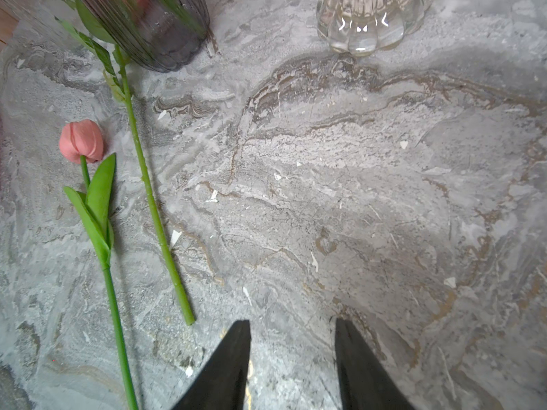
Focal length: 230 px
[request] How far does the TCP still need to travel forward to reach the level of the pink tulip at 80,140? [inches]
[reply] approx. 6.9 in
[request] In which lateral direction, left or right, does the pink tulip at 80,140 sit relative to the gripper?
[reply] left
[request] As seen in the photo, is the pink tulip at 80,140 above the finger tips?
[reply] yes
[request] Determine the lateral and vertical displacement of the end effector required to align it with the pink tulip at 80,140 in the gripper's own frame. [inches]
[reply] left by 8.8 in and up by 1.2 in
